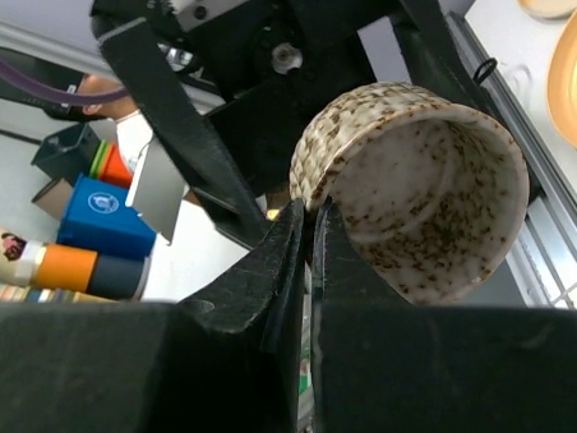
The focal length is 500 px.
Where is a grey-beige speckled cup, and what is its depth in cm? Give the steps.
Location: (425, 175)
Endpoints: (330, 103), (503, 256)
Apparent size = sqrt((503 - 330)^2 + (256 - 103)^2) = 231 px
Physical size ≈ 7.8 cm
Depth = focal length * physical size / apparent size = 500 * 7.8 / 231 = 16.9 cm
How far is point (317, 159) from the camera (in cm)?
14.6
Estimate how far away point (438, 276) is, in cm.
17.5
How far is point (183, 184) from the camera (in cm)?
108.6
